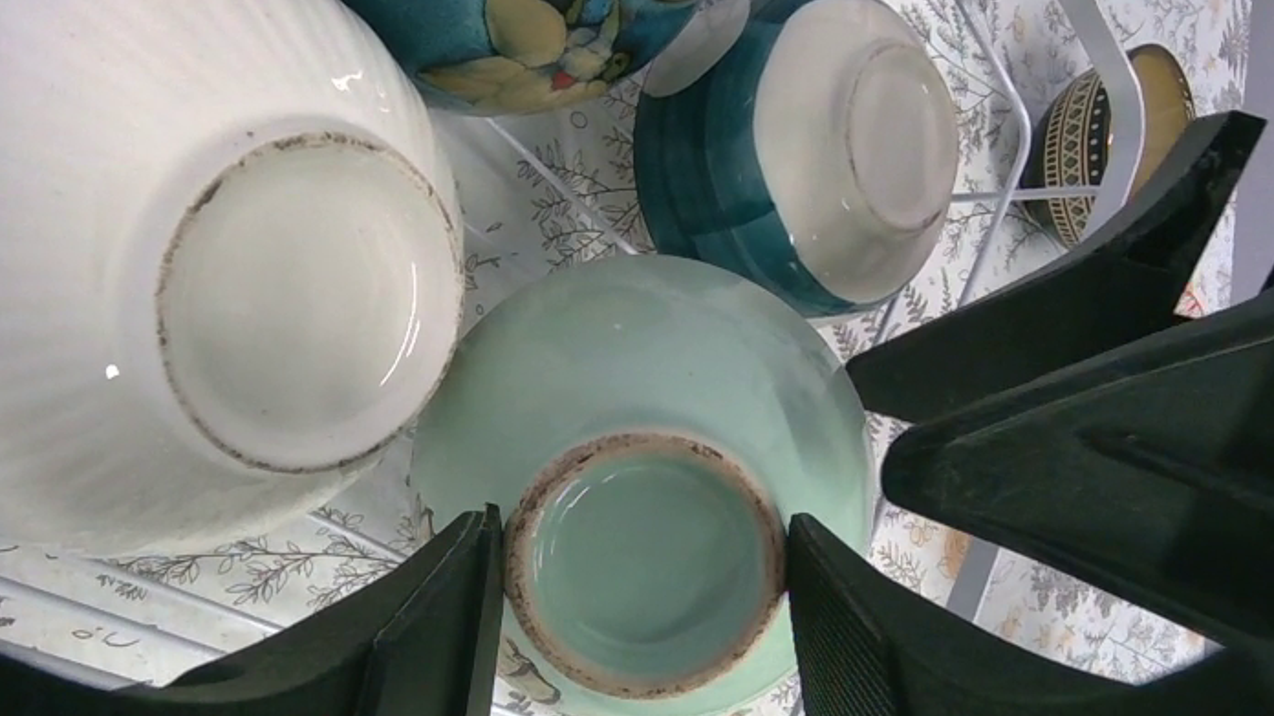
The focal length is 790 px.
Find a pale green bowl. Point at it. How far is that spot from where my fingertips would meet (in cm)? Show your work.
Where the fingertips would meet: at (643, 522), depth ≈ 14.9 cm
Pale green bowl: at (643, 412), depth ≈ 14.7 cm
Ahead = object depth - fingertip depth = 14.7 - 14.9 = -0.2 cm
Right of the fingertips ≈ 0.0 cm
Down from the fingertips ≈ -2.0 cm
Distance = √(ahead² + right² + down²) = √((-0.2)² + 0.0² + (-2.0)²) = 2.0 cm
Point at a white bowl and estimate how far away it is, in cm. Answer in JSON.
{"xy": [169, 244], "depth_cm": 10.1}
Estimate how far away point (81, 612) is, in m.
0.196
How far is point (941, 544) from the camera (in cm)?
42.2
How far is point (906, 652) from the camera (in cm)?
7.9
